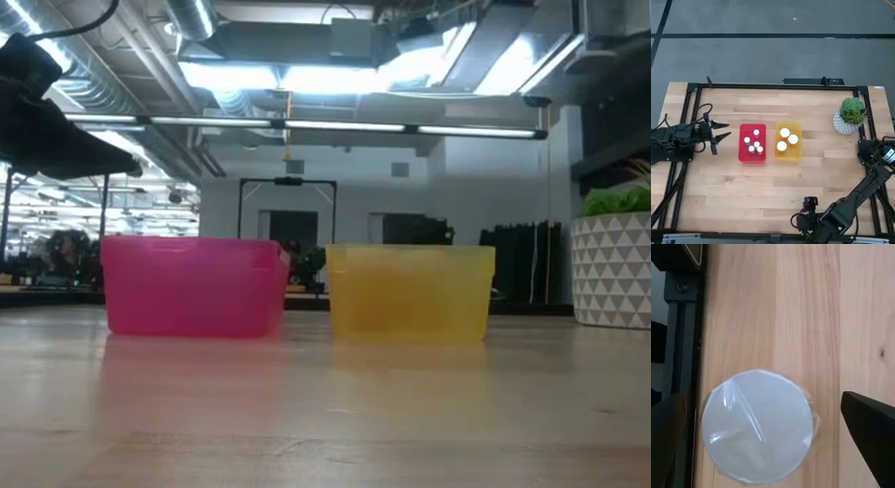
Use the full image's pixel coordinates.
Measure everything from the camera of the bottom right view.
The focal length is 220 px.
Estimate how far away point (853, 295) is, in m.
0.155
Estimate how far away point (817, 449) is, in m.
0.145
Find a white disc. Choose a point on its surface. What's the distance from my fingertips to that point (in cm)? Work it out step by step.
Where the fingertips would meet: at (765, 404), depth ≈ 10.9 cm
White disc: at (757, 426), depth ≈ 8.2 cm
Ahead = object depth − fingertip depth = 8.2 − 10.9 = -2.7 cm
Right of the fingertips ≈ -0.6 cm
Down from the fingertips ≈ 0.4 cm
Total distance = √(ahead² + right² + down²) = √((-2.7)² + (-0.6)² + 0.4²) = 2.8 cm
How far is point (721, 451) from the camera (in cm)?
8.1
